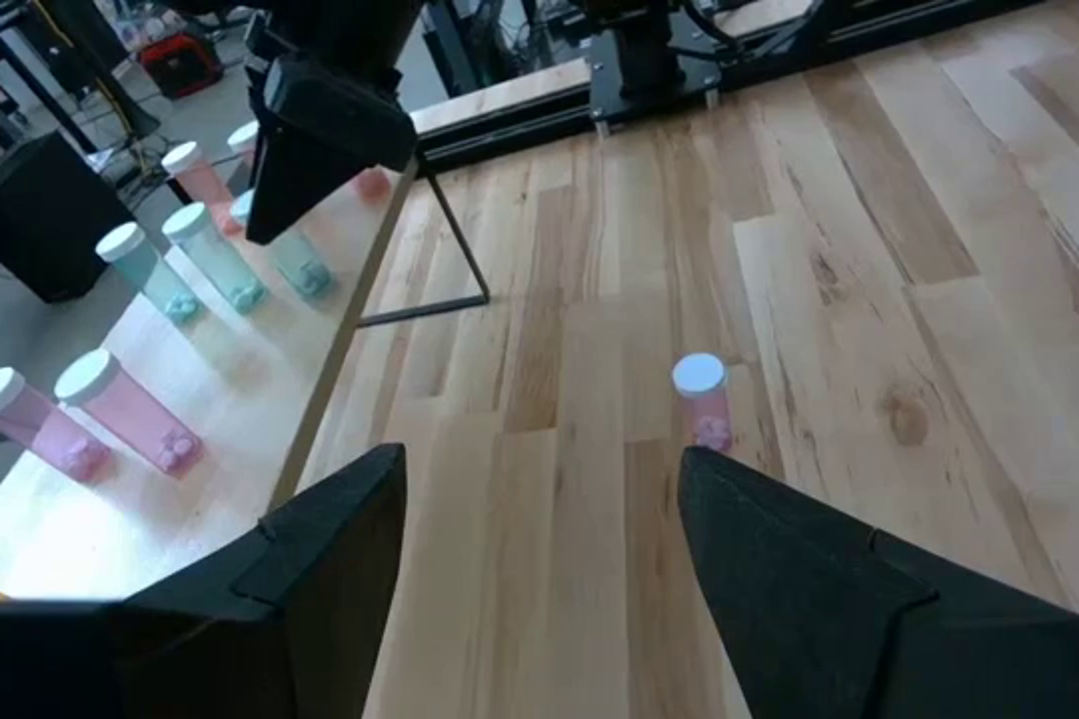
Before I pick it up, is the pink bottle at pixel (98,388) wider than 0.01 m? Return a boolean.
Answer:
True
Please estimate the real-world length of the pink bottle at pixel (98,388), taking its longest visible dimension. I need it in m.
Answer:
0.068 m.
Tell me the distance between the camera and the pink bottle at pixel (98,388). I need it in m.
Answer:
0.274 m.
